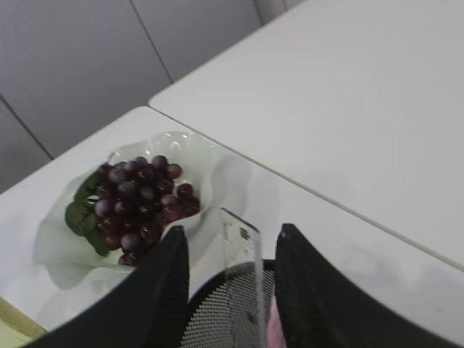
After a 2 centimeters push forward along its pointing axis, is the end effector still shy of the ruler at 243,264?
yes
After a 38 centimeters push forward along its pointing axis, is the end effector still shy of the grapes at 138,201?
no
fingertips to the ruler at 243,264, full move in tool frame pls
right 0.7 centimeters, down 4.0 centimeters, forward 3.1 centimeters
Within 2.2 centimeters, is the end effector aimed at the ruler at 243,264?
no
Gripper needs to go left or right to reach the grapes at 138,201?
left
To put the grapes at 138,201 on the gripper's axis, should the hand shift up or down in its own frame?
down
